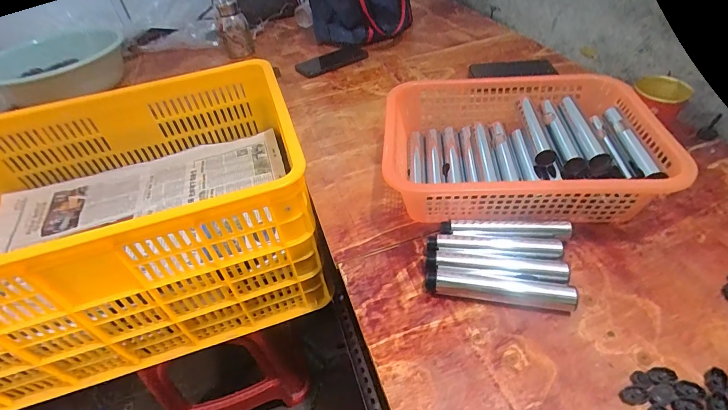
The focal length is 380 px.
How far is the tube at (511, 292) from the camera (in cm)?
41.4
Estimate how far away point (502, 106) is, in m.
0.469
